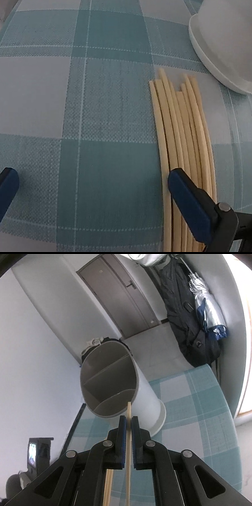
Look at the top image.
In this image, the depth of the tablecloth at 64,98 is roughly 123 millimetres.
The distance between the lens and point 156,219 is 112 millimetres.
Point 153,105 sits 137 millimetres from the camera.
The camera is separated from point 54,91 by 123 millimetres.
Point 93,203 sits 107 millimetres from the camera.
The straight-line distance between the tablecloth at 64,98 and point 68,178 is 58 millimetres.
The real-world distance between point 54,91 and point 138,223 is approximately 115 millimetres.
